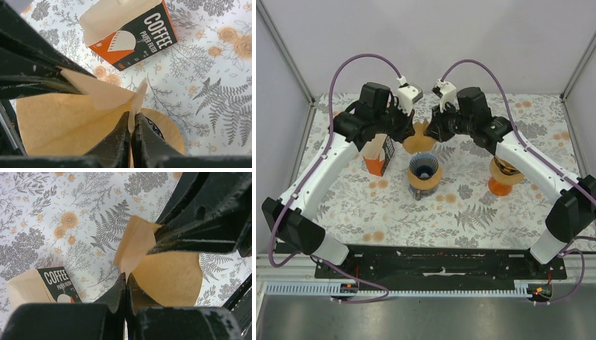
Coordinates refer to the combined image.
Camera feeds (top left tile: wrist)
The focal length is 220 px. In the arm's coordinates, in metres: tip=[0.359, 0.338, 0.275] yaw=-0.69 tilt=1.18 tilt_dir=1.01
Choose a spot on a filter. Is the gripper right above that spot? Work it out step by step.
Filter: pixel (64, 119)
Spot straight below the gripper: (168, 134)
Offset right in the image ≈ -0.050 m
Offset up in the image ≈ 0.000 m
Image right, in the arm's axes = (cos(yaw), sin(yaw)) = (cos(-0.69), sin(-0.69)) = (0.771, -0.637)
Image up, in the arm's axes = (-sin(yaw), cos(yaw)) = (0.637, 0.771)
Move = offset right × image right + offset up × image up = -0.050 × (0.771, -0.637) + 0.000 × (0.637, 0.771) = (-0.039, 0.032) m
New position = tip + move = (0.359, 0.338) + (-0.039, 0.032) = (0.320, 0.370) m
Length of the move = √((-0.039)² + 0.032²) = 0.050 m
Lined up (within 0.02 m)? 0.050 ≥ 0.02, so no
